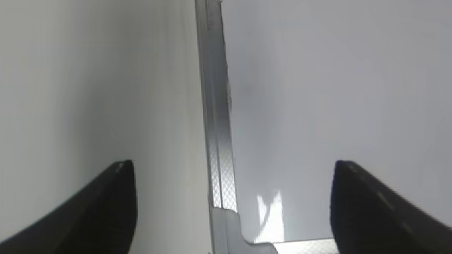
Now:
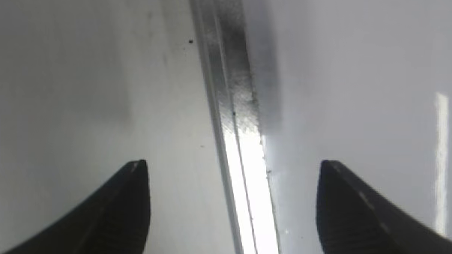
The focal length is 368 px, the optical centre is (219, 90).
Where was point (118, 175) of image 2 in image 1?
on the gripper
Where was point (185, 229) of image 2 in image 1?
[170, 49]
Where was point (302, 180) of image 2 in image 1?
[249, 25]
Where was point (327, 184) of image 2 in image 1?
on the gripper
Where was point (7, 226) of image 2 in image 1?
[64, 28]
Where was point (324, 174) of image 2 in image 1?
on the gripper
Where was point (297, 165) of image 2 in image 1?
[246, 15]
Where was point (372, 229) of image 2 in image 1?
on the gripper
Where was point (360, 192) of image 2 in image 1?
on the gripper
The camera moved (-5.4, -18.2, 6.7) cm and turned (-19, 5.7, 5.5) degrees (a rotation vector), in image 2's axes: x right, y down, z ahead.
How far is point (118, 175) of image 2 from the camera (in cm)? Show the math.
Match in image 1: it moves with the camera, so can't triangulate
Estimated depth ≈ 10.4 cm
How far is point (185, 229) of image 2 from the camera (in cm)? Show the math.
Match in image 1: (170, 49)
Lens distortion: small
Without the rotation = (170, 49) rotated by (19, -5.7, -5.5) degrees = (114, -79)
Disparity in y = -79 - 229 = -308 px
Pixels from centre = -79 - 90 = -169 px
Depth = (focal length · move down - pixels from centre · move ahead) / disparity = (368 · (-18.2) - (-169) · 6.7) / (-308) = (-6697.6 - (-1132.3)) / (-308) = -5565.3 / (-308) = 18.1 cm
